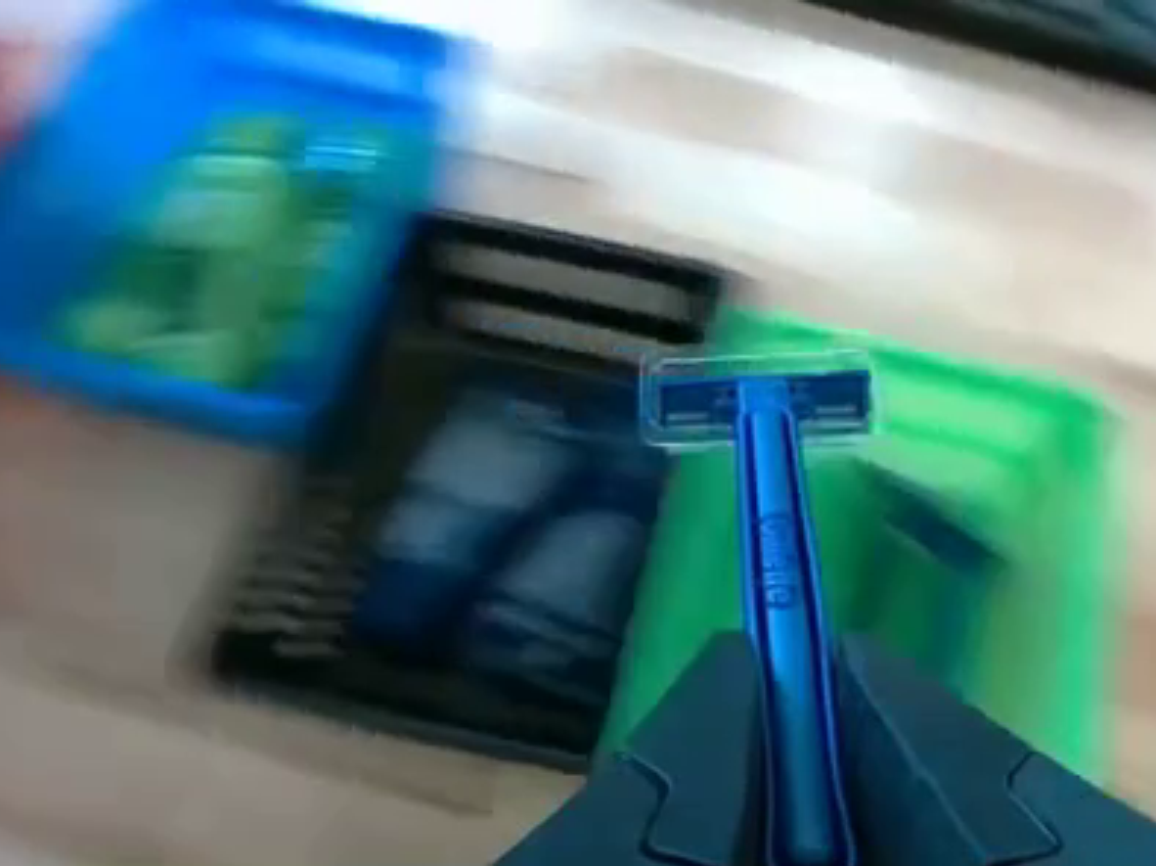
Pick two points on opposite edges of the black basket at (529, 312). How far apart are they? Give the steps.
Physical span ≈ 15.7 cm
Edge pixels: (394, 733), (535, 230)
Span in the image = √((535 − 394)² + (733 − 230)²) = 522 px
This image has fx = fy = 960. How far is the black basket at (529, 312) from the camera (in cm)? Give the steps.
Distance = focal length × physical span ÷ span in the image = 960 × 15.7 ÷ 522 = 28.9 cm
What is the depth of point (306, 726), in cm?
28.2
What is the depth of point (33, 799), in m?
0.27
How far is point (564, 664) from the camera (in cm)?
27.6
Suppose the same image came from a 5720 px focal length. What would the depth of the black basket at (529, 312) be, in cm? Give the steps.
Distance = focal length × physical span ÷ span in the image = 5720 × 15.7 ÷ 522 = 172.0 cm
